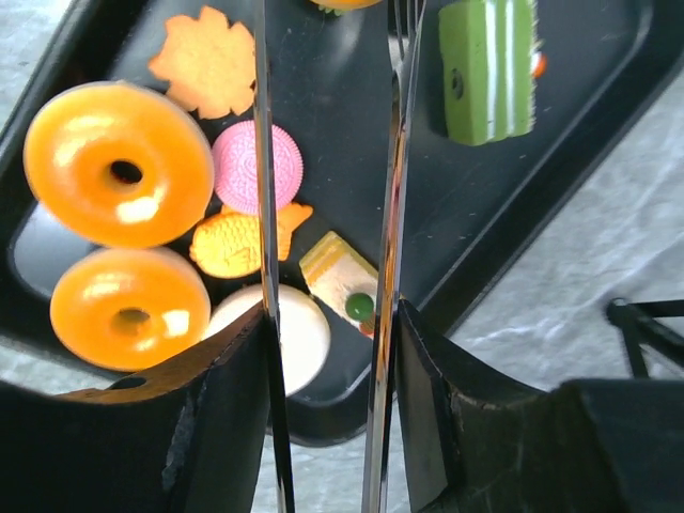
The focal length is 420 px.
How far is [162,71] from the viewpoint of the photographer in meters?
0.17

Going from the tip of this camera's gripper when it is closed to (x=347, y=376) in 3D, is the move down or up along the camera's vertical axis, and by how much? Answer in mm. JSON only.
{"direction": "down", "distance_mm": 64}

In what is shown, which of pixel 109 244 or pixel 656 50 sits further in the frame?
pixel 656 50

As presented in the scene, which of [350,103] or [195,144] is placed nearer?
[195,144]

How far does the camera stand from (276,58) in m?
0.19

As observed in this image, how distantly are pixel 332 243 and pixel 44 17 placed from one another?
0.15 metres

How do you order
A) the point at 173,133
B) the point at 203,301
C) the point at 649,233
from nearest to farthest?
the point at 173,133 → the point at 203,301 → the point at 649,233

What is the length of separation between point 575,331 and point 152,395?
1.109 feet

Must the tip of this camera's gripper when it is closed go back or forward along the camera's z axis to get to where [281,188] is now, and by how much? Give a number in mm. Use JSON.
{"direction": "forward", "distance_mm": 54}

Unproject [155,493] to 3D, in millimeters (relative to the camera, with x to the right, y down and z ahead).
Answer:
(-30, 36, 63)

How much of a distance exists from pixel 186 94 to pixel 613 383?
18.6cm

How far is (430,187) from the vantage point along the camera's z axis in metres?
0.24

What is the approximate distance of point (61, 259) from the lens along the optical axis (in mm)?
204

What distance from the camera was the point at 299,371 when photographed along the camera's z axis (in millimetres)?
234

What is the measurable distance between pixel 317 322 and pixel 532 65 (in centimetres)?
16.6

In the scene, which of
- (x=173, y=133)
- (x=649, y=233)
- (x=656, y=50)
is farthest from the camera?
(x=649, y=233)

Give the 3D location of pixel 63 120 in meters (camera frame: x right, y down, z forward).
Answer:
(-0.106, -0.050, 0.154)

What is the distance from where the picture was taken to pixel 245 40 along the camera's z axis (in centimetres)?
17.4

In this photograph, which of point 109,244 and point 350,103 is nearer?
point 109,244

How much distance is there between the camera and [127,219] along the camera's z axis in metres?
0.17

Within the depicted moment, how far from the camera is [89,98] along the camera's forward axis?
0.15 meters

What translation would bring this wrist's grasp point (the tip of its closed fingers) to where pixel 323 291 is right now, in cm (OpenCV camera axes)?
(-0.8, 0.0, 6.4)

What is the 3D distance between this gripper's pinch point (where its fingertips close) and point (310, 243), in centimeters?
9.1

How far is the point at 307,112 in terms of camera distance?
20.7 centimetres

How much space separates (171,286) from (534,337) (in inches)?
10.22

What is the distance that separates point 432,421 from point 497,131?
0.559 feet

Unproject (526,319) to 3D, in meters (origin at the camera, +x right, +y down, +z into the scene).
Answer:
(0.129, 0.047, 0.307)
